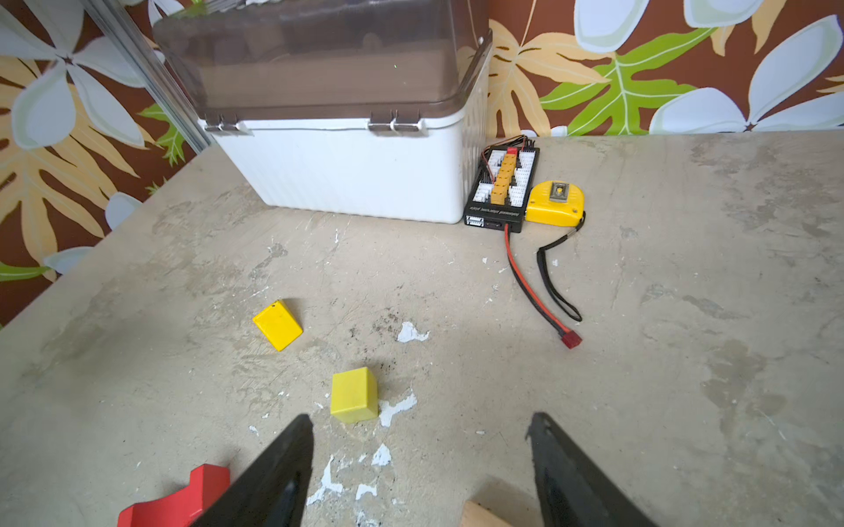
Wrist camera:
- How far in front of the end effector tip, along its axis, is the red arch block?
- 6.2 centimeters
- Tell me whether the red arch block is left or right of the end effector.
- left
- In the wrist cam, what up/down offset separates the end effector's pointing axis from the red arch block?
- 17.0 centimeters down
